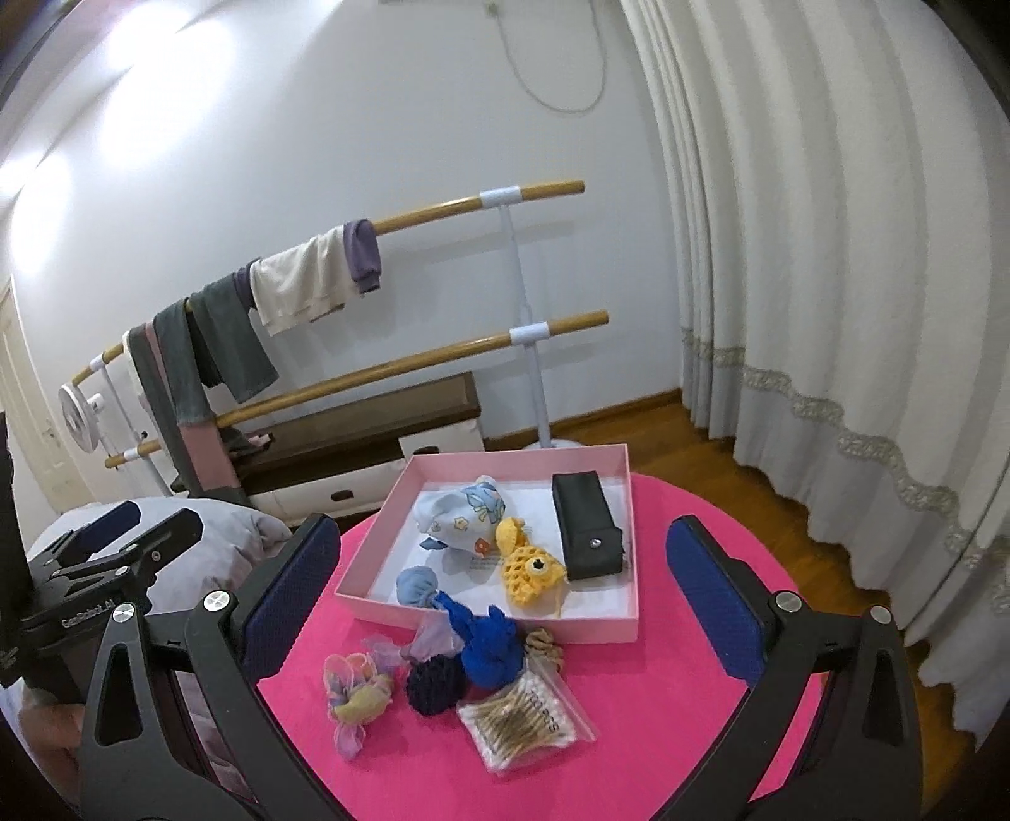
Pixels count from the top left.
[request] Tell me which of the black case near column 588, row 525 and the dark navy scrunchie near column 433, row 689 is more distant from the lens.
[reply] The black case is the farther one.
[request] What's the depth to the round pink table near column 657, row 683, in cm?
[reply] Close to 24.9 centimetres.
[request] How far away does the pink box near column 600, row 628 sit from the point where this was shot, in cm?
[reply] The pink box near column 600, row 628 sits about 28.2 centimetres away.
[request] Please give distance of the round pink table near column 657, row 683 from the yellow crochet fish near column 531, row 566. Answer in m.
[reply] They're about 0.164 metres apart.
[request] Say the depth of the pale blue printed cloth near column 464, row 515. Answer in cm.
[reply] Depth: 39.8 centimetres.
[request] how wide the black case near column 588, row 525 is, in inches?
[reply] About 2.3 inches, judging by the image.
